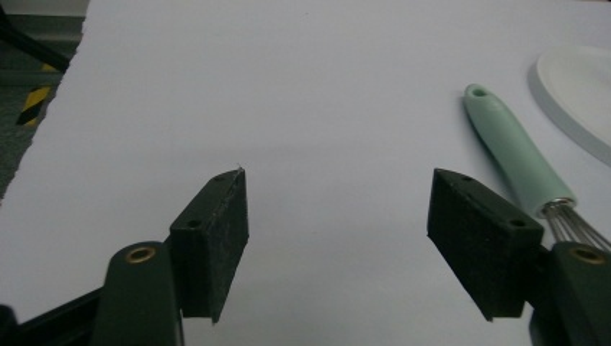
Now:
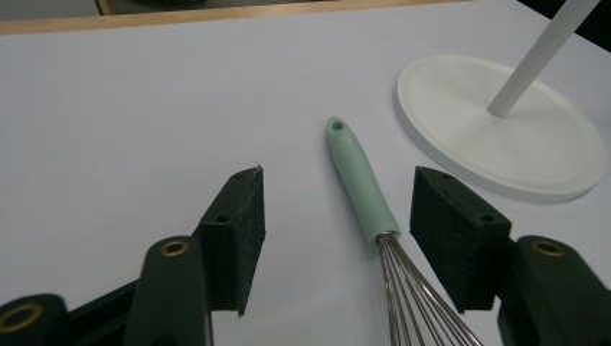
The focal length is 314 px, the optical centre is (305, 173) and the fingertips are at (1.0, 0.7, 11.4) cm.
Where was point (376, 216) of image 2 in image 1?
[543, 182]
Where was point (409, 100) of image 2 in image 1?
[551, 82]
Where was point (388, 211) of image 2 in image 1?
[556, 177]
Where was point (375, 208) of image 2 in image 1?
[540, 173]
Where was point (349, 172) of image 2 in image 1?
[501, 136]
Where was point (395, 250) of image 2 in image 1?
[569, 221]
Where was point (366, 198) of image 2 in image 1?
[527, 163]
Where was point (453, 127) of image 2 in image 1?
[598, 110]
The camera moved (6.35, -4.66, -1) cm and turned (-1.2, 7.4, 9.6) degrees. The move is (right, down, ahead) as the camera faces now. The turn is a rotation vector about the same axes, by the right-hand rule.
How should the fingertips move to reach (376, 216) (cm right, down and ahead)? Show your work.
In image 1: (543, 182)
Lens distortion: small
Corrected for the turn = (543, 182) rotated by (1.2, -7.4, -9.6) degrees = (483, 142)
Shift in x = 483 - 376 = 107 px
Pixels from centre = 483 - 305 = 178 px
Depth = (focal length * move right - pixels from centre * move ahead) / shift = (314 * 6.35 - 178 * (-1)) / 107 = (1993.9 - (-178)) / 107 = 2171.9 / 107 = 20.3 cm
Right of the camera = (x - centre x) * depth / focal length = (376 - 305) * 20.3 / 314 = 4.6 cm
Down from the camera = (y - centre y) * depth / focal length = (216 - 173) * 20.3 / 314 = 2.8 cm
From the fingertips = (right, down, depth) - fingertips = (4.6, 2.8, 20.3) - (1.0, 0.7, 11.4) = (3.6, 2.1, 8.9) cm
Is that point where the fingertips would close? no
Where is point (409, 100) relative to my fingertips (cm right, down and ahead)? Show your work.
In image 1: (551, 82)
Lens distortion: small
Corrected for the turn = (551, 82) rotated by (1.2, -7.4, -9.6) degrees = (476, 49)
Shift in x = 476 - 409 = 67 px
Pixels from centre = 476 - 305 = 171 px
Depth = (focal length * move right - pixels from centre * move ahead) / shift = (314 * 6.35 - 171 * (-1)) / 67 = (1993.9 - (-171)) / 67 = 2164.9 / 67 = 32.3 cm
Right of the camera = (x - centre x) * depth / focal length = (409 - 305) * 32.3 / 314 = 10.7 cm
Down from the camera = (y - centre y) * depth / focal length = (100 - 173) * 32.3 / 314 = -7.5 cm
From the fingertips = (right, down, depth) - fingertips = (10.7, -7.5, 32.3) - (1.0, 0.7, 11.4) = (9.7, -8.2, 20.9) cm
Is that point where the fingertips would close? no
